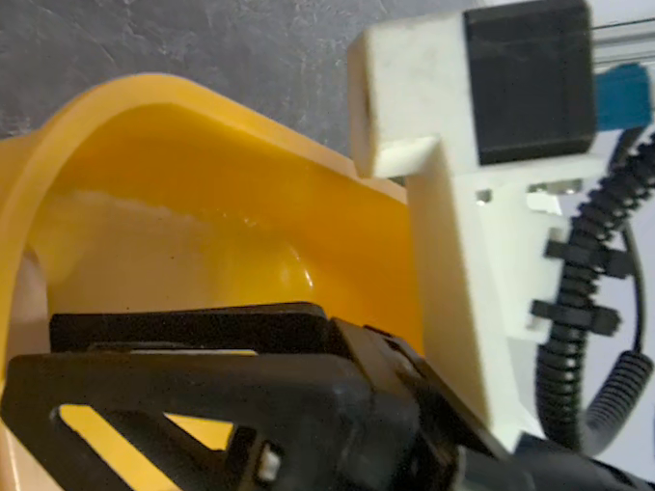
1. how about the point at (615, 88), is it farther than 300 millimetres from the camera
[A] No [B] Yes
A
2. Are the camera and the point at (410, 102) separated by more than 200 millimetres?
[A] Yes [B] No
B
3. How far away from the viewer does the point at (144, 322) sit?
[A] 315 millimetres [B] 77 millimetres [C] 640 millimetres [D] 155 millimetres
D
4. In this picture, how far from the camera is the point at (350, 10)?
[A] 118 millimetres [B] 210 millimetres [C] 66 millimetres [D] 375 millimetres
D
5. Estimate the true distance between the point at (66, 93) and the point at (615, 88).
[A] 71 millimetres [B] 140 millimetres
B
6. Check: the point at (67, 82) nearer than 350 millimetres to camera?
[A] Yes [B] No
A
